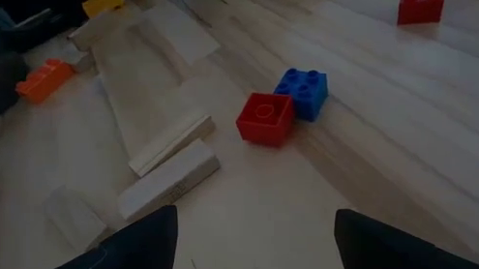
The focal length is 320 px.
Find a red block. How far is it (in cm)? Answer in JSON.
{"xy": [264, 120], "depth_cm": 21.8}
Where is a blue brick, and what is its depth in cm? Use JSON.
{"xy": [301, 84], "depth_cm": 22.8}
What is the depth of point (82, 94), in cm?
36.9
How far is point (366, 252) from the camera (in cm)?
8.6
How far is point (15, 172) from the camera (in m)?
0.310
